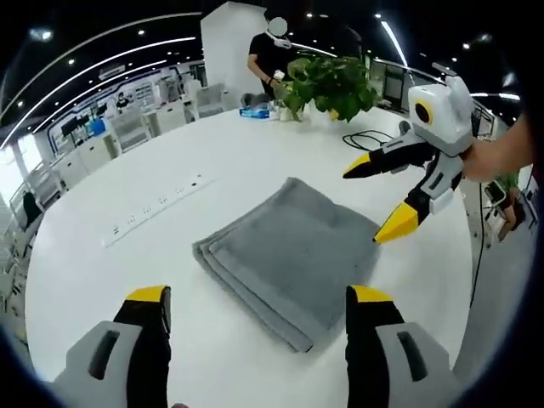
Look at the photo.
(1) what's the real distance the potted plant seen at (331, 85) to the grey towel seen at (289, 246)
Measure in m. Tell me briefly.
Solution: They're about 0.550 m apart.
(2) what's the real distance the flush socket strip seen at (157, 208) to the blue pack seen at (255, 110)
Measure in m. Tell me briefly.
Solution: They're about 0.643 m apart.
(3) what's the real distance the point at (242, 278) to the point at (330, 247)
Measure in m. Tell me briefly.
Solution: They're about 0.101 m apart.
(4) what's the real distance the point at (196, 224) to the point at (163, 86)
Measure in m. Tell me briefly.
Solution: They're about 3.328 m apart.
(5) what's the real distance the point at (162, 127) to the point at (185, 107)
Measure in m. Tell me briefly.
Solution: They're about 0.471 m apart.
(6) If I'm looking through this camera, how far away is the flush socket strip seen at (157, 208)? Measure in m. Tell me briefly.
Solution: Its depth is about 0.316 m.
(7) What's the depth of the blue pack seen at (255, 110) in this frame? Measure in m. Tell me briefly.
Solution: It's 0.747 m away.
